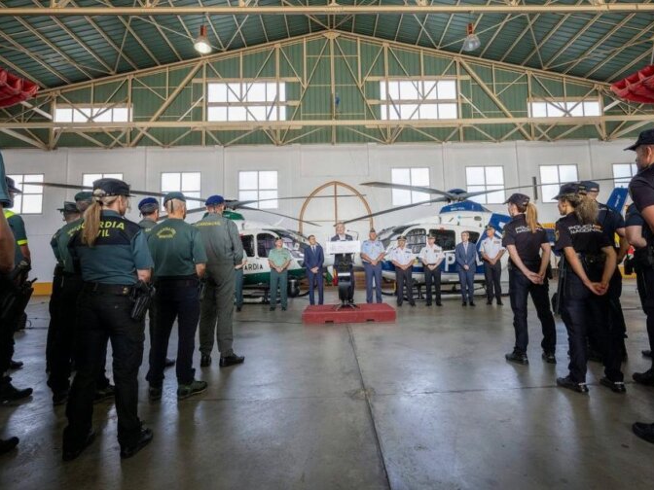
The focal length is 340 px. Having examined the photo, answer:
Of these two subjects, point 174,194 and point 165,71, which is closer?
point 174,194

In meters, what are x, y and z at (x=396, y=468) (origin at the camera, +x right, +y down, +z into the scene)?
(0.36, 1.14, 1.74)

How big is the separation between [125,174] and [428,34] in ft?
42.3

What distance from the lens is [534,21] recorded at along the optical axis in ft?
35.4

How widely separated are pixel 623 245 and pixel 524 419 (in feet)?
7.95

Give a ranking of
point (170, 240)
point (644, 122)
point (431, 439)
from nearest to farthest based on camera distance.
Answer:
point (431, 439), point (170, 240), point (644, 122)

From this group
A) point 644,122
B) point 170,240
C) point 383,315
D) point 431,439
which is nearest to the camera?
point 431,439

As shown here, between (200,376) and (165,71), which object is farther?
(165,71)

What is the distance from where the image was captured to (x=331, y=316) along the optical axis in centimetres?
560

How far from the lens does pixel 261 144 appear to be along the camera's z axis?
46.3 ft

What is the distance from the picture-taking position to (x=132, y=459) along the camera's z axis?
1.95m

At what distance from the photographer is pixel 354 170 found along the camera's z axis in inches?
548

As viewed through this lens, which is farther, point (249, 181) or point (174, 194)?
point (249, 181)

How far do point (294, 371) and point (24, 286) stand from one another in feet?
7.30

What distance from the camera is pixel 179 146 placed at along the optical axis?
14045mm

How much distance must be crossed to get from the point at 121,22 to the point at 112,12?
4.92m

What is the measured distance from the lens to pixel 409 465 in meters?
1.76

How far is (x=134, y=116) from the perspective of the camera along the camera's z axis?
13.7 meters

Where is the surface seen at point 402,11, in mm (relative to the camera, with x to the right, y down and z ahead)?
(1546, -4768, 6918)

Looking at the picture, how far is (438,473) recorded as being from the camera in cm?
168

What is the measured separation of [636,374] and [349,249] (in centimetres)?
357

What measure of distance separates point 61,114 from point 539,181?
19.2 metres

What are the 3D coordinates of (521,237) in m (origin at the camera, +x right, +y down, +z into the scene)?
(2.05, -0.08, 3.52)
